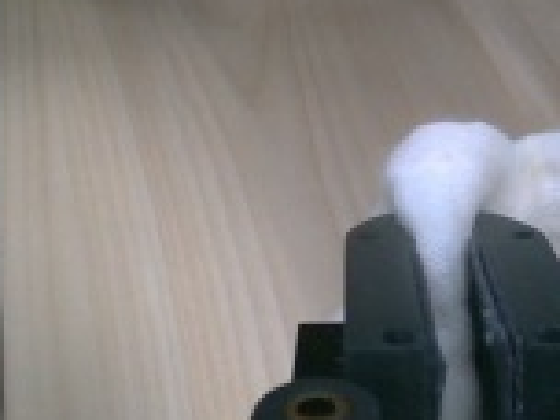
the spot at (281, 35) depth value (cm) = 23.0
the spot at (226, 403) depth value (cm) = 16.9
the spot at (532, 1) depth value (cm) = 21.4
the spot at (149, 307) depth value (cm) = 18.7
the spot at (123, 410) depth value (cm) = 17.4
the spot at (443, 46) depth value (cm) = 21.2
